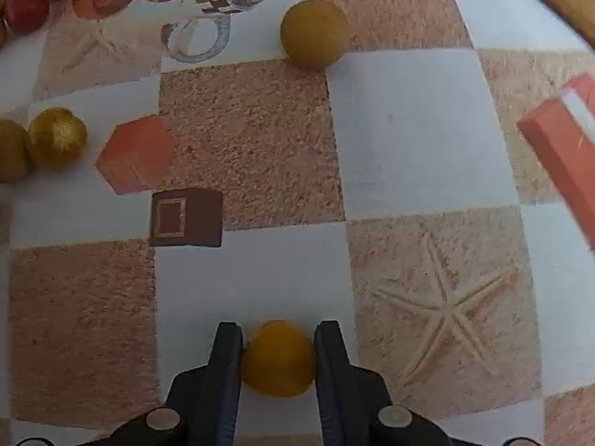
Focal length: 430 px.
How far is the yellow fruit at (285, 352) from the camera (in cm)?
12.2
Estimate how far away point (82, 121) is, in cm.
14.7
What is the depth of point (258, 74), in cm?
15.6
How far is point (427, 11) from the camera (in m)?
0.157
